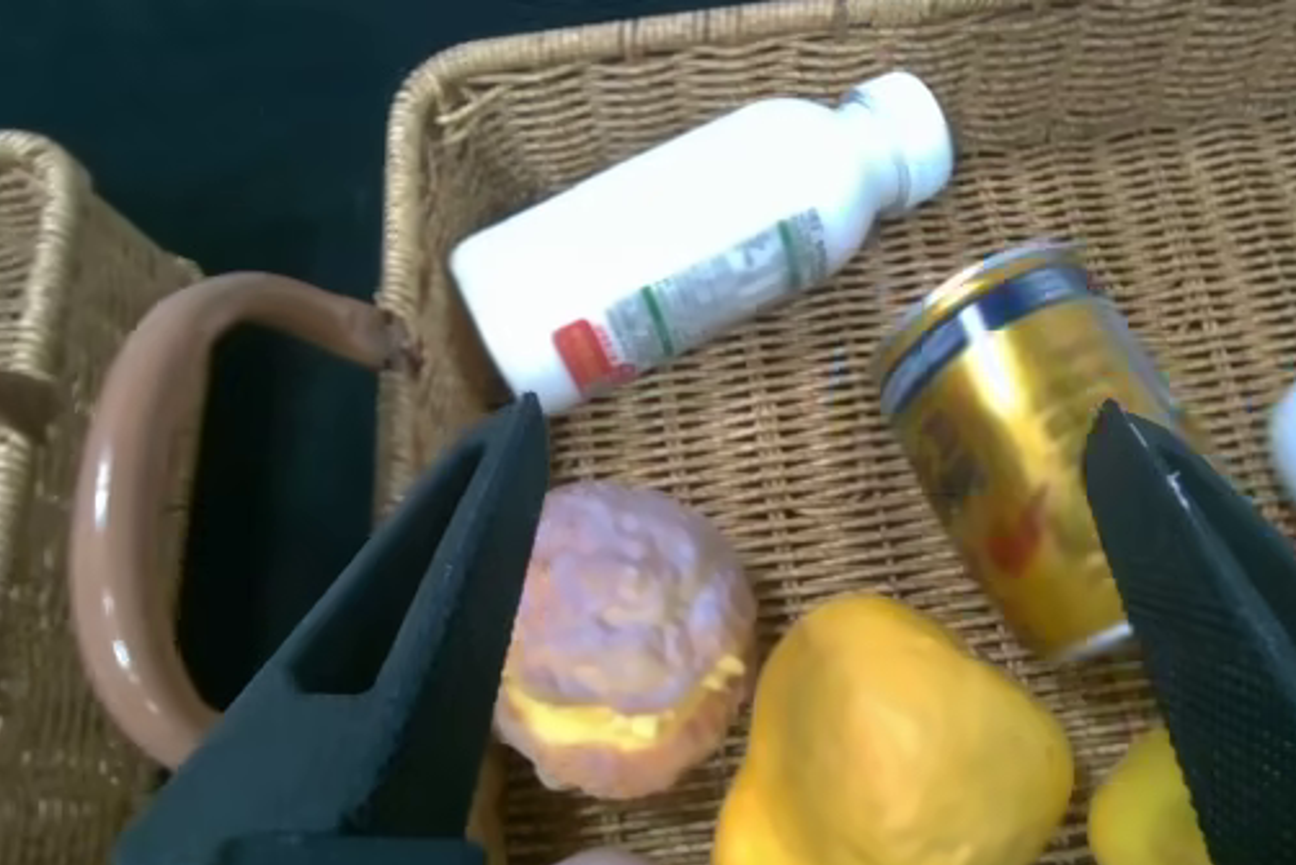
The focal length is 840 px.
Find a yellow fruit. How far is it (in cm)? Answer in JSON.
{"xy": [886, 760], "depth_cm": 17.1}
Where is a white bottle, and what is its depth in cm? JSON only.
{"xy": [703, 233], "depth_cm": 23.7}
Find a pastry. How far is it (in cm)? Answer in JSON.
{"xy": [620, 633], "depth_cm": 18.9}
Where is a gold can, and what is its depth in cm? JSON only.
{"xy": [1028, 478], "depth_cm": 19.8}
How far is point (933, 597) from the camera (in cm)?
24.8
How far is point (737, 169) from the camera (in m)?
0.240
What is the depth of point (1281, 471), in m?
0.236
